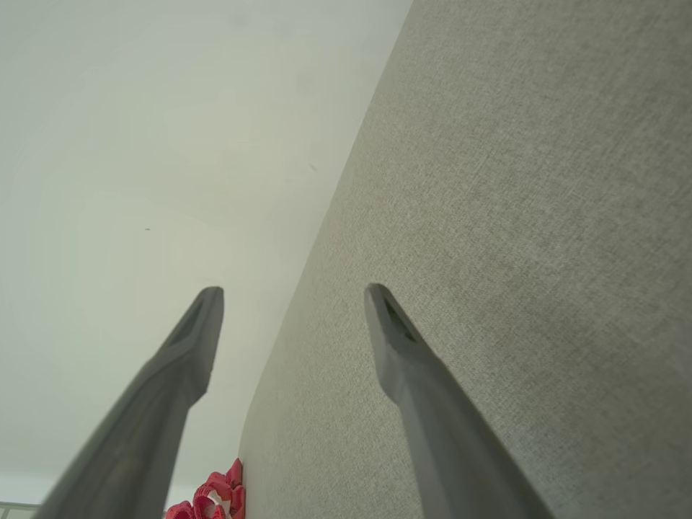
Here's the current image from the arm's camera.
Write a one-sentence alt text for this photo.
Two gripper fingers point toward a tilted view of a textured grey surface beside a plain pale one, with something red at the bottom edge.

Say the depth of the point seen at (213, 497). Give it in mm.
460

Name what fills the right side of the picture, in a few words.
A grey, fabric-like textured surface

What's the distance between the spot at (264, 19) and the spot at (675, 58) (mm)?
502

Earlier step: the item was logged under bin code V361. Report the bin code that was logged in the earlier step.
The item was logged under bin code V361.

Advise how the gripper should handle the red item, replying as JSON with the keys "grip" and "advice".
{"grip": "gentle pinch", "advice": "Move down toward the item, close the fingers softly on a raised fold, and lift slowly so it doesn't snag."}

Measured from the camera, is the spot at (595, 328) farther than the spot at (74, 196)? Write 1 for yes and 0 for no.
0

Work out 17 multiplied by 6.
102

